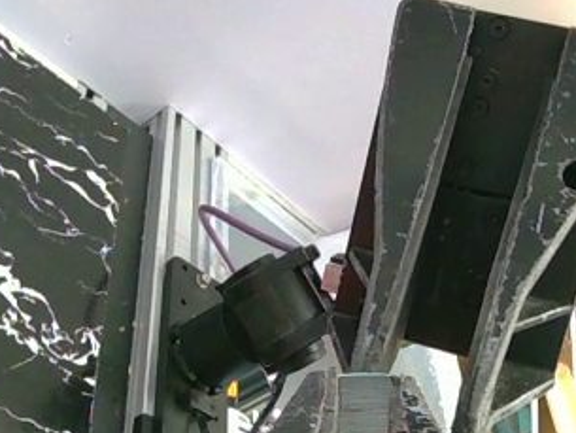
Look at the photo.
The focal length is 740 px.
[request] At what distance from the camera does point 478,114 appear in cm? Number only.
[reply] 22
[request] Say whether point 567,17 is located less than 50 cm from the camera that shot this. Reply YES or NO.
[reply] YES.
[request] Estimate the camera's range to point 488,193. Report lengths in cm. Number only.
[reply] 22
[request] Compute the depth of point 112,350 in camera coordinates. Report lengths in cm. Number only.
[reply] 58
[request] What's the length of the vector from point 112,350 to point 505,53 in cm? Number only.
[reply] 44
[request] How distant is point 427,76 from point 567,17 in cm? Number only.
[reply] 5
[request] What depth would a depth sensor at the camera report for point 478,161 in cm? Number only.
[reply] 22
[request] Give an estimate of the distance between point 478,114 and point 488,193. Report lengths in cm. Number only.
[reply] 2
